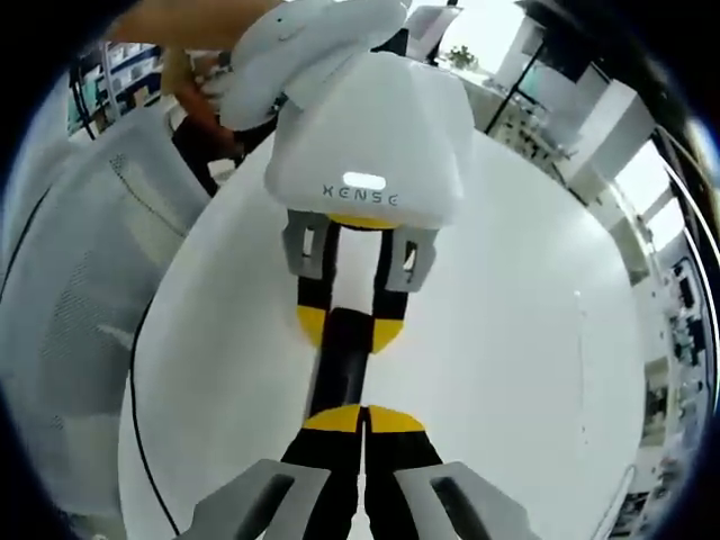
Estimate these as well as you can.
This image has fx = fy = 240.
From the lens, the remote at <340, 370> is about 7.0 inches away.
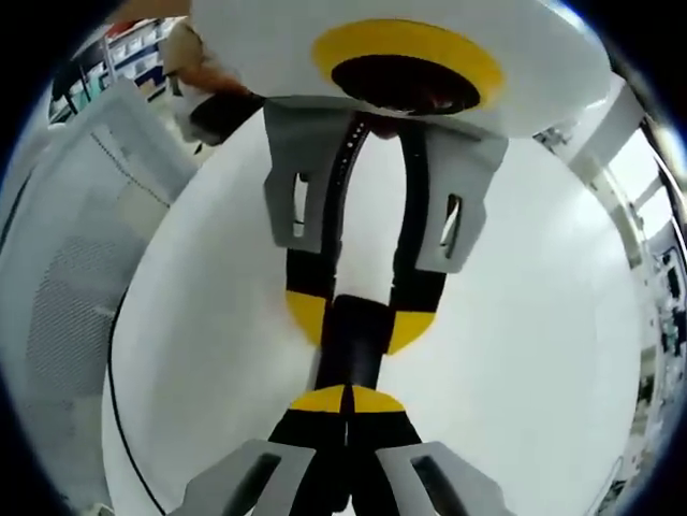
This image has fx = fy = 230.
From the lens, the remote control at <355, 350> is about 5.2 inches away.
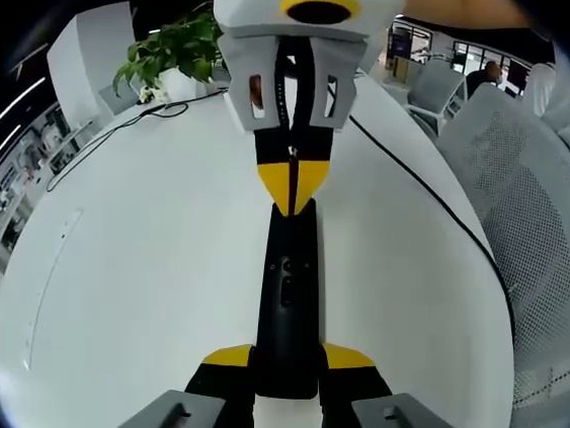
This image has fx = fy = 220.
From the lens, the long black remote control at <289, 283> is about 5.8 inches away.
